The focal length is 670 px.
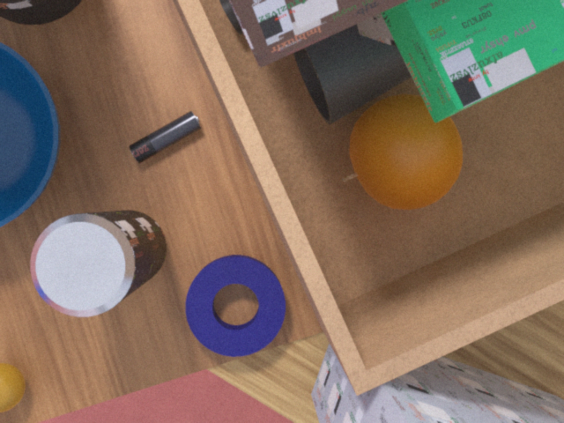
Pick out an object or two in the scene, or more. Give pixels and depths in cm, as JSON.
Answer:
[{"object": "battery", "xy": [165, 137], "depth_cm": 45.8}, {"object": "can", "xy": [96, 260], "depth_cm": 33.9}]

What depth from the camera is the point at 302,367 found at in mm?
481

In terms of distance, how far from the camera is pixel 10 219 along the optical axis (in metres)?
0.417

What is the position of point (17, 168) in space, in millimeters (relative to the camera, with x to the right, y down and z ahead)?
(-184, -30, 464)

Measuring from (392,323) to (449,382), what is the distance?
0.171 feet

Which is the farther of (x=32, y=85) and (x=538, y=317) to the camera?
(x=538, y=317)

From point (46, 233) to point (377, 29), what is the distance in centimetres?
20.9

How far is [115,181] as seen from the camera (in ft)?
1.547

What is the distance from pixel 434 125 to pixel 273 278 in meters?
0.148

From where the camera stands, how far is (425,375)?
1.233ft

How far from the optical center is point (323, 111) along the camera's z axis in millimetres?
460

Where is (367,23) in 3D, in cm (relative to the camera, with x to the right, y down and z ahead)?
(4.9, -10.8, 38.3)

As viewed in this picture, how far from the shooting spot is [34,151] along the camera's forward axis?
0.463m

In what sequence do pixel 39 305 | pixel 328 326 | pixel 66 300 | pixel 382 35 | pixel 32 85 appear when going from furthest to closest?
1. pixel 39 305
2. pixel 32 85
3. pixel 382 35
4. pixel 66 300
5. pixel 328 326

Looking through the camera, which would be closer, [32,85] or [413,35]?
[413,35]

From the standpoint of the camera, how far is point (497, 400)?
1.242 ft

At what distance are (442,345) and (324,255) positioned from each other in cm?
17.4

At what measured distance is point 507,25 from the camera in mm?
321
